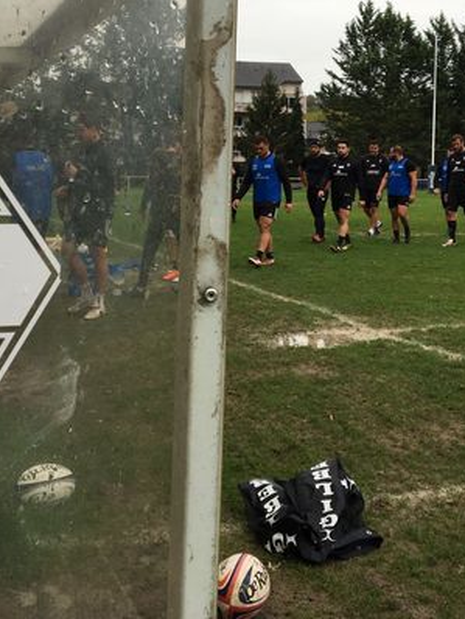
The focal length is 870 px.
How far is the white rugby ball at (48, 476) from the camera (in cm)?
189.3
